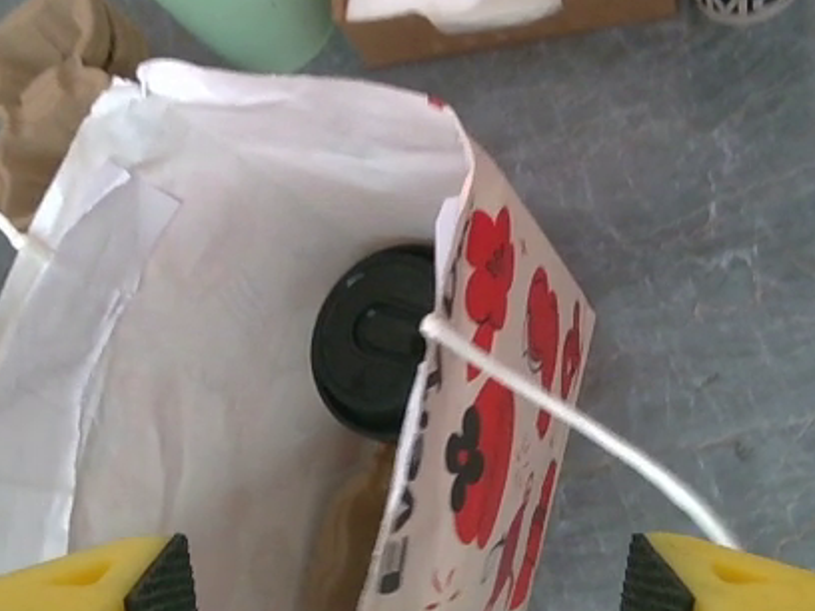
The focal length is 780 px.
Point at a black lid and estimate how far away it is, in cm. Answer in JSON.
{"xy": [366, 342], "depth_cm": 33.8}
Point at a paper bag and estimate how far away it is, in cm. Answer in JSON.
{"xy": [140, 400], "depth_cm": 30.1}
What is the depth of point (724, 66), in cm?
44.9
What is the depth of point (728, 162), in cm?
43.2
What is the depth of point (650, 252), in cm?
43.4
